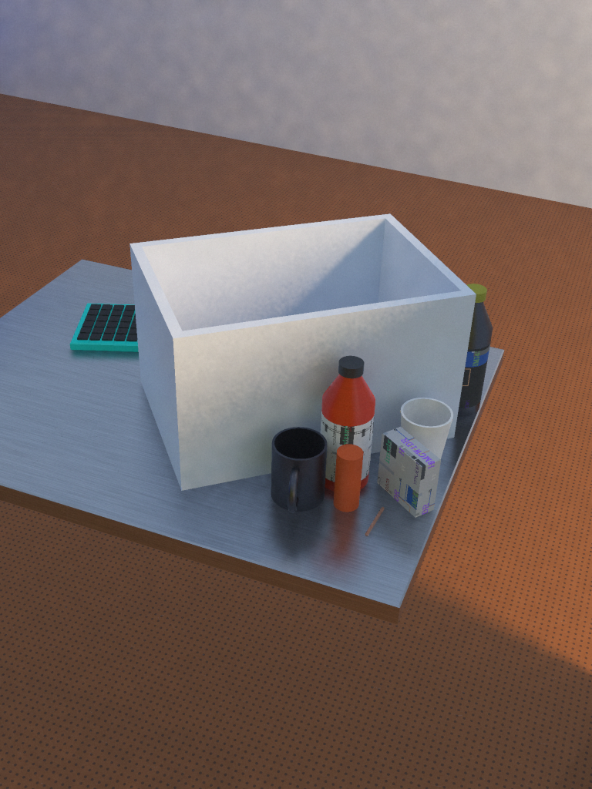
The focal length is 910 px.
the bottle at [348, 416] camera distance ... 42.5 inches
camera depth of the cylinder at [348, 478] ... 42.7 inches
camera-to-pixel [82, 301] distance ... 60.6 inches
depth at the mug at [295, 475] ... 41.8 inches
